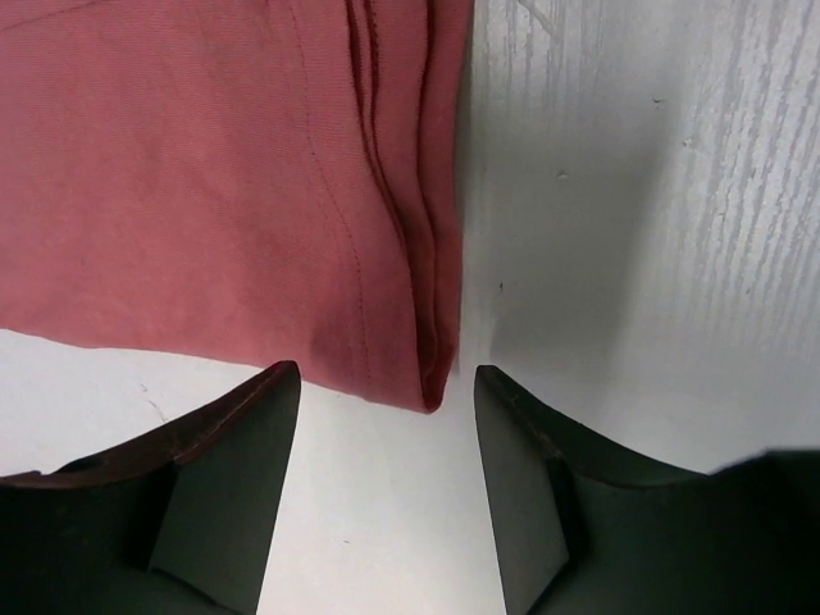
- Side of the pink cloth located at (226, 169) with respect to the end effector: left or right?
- Left, that's it.
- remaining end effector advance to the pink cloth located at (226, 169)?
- Estimated 0.052m.
